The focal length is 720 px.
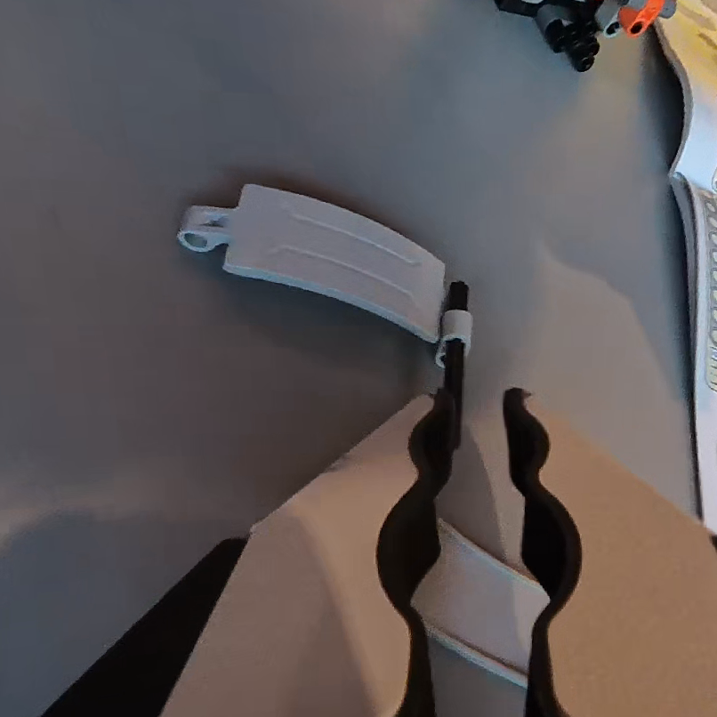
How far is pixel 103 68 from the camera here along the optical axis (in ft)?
0.638

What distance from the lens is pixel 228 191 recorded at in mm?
190

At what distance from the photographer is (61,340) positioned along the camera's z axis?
157 mm

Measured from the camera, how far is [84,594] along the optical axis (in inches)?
5.24

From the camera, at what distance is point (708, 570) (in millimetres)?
80

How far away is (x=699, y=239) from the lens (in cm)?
24.5
